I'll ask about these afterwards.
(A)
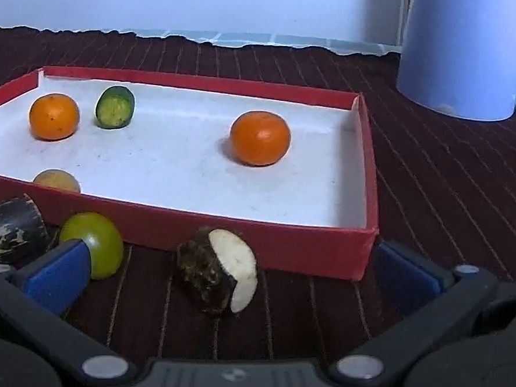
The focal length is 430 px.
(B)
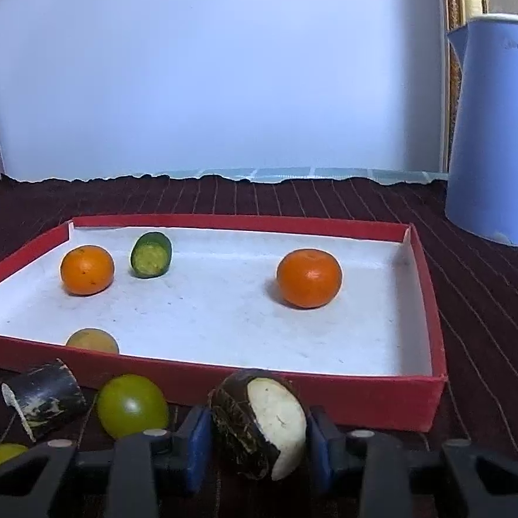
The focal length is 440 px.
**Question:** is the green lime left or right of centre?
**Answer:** left

